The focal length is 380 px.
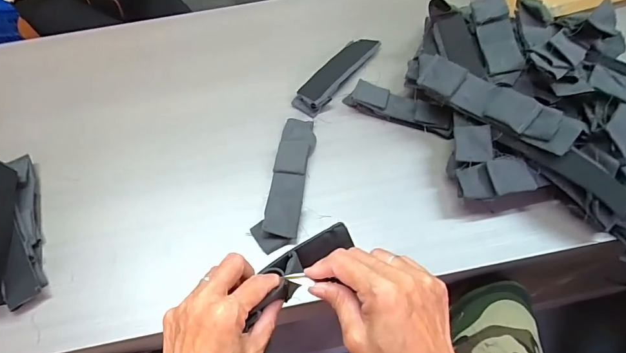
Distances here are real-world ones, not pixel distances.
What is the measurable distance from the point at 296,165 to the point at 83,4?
69.1cm

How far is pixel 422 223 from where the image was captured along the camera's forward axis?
513 mm

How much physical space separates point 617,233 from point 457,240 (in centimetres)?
19.3

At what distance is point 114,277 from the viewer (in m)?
0.47

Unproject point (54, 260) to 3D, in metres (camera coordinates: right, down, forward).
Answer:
(-0.342, 0.112, 0.472)

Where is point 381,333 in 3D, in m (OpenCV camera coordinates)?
(0.045, 0.105, 0.252)

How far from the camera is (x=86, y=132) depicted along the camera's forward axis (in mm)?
567

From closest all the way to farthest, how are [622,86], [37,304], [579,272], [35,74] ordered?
[37,304] < [622,86] < [35,74] < [579,272]

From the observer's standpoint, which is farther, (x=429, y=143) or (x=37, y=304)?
(x=429, y=143)

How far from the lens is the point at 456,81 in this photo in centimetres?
51.6

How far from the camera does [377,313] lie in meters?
0.25

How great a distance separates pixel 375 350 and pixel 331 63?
0.48 metres

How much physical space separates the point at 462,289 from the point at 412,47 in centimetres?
40.4

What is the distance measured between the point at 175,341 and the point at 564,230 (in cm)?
48.1

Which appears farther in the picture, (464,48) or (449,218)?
(464,48)

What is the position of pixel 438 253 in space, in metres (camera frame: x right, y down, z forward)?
(0.159, 0.099, 0.489)

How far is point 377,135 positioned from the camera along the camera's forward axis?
0.58 m

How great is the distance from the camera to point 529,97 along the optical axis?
0.49m

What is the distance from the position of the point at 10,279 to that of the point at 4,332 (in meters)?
0.06

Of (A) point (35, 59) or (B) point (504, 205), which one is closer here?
(B) point (504, 205)

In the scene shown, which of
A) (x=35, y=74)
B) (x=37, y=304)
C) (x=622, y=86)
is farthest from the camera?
(x=35, y=74)

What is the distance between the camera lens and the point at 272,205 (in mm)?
498

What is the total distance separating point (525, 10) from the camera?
569 mm
